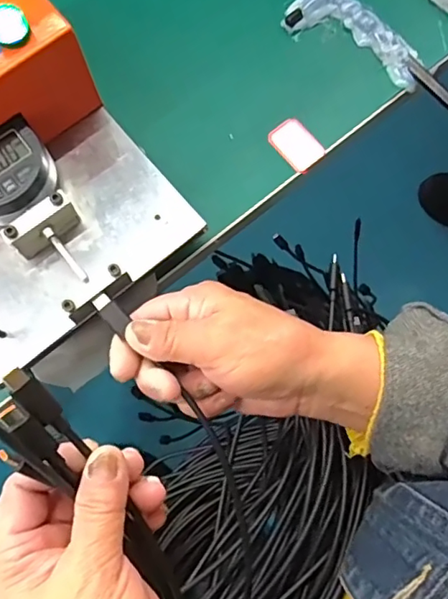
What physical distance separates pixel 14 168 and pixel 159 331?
0.120 metres

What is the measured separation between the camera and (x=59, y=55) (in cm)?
28.8

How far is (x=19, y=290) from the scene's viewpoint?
12.27 inches

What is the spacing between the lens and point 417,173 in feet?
3.660

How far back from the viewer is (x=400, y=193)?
116.0 cm

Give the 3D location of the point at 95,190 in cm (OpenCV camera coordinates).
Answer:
(-7.7, -6.5, 32.7)

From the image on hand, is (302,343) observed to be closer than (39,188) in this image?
Yes

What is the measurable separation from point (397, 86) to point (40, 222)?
0.251 meters

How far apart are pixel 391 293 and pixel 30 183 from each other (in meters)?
1.104

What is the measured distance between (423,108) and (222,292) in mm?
887

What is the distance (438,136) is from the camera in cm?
103.3

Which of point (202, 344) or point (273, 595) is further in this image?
point (273, 595)

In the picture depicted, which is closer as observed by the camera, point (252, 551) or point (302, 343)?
point (302, 343)

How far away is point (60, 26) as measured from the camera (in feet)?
0.924

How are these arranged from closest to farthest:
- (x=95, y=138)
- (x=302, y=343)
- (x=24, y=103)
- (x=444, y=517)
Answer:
(x=444, y=517)
(x=302, y=343)
(x=24, y=103)
(x=95, y=138)

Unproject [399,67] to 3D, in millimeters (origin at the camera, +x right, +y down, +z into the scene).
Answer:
(119, -157, 366)

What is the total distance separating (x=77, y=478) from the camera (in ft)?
0.755

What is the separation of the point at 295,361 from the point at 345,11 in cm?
25.8

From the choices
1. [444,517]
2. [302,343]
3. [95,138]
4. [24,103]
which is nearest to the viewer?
[444,517]

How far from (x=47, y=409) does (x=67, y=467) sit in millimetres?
27

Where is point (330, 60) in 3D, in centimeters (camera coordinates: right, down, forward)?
(7.4, -16.7, 37.9)

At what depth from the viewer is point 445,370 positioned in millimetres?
271

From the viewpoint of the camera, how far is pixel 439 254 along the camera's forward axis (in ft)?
3.951
